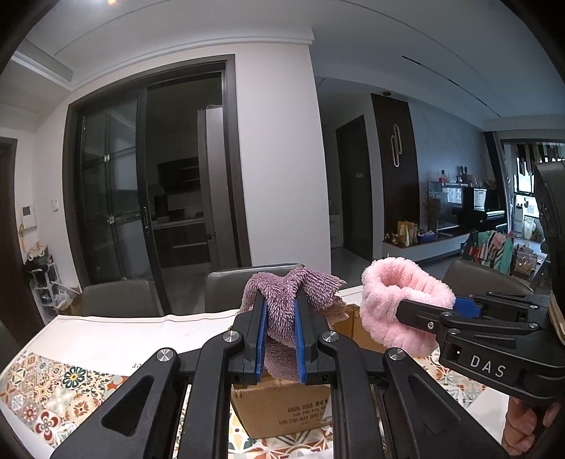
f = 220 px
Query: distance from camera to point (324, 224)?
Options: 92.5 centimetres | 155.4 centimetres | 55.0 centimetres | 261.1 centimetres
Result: 155.4 centimetres
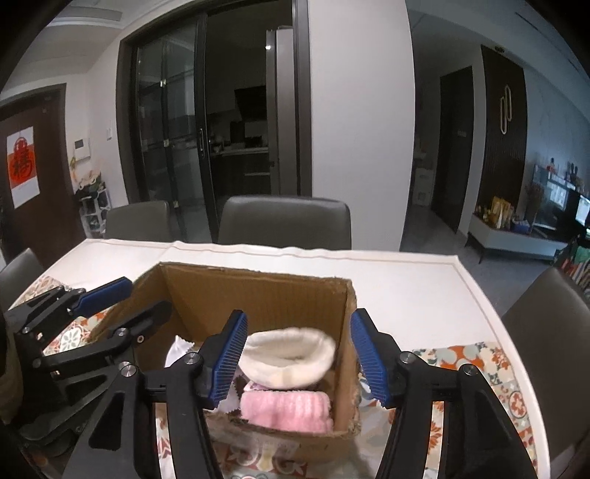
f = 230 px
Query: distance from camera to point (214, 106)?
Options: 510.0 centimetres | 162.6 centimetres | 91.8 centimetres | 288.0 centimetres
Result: 288.0 centimetres
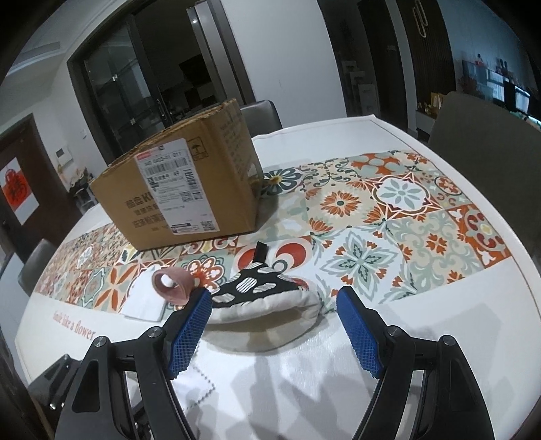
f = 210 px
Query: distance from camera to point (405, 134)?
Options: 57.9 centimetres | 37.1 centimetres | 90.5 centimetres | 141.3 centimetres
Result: 37.1 centimetres
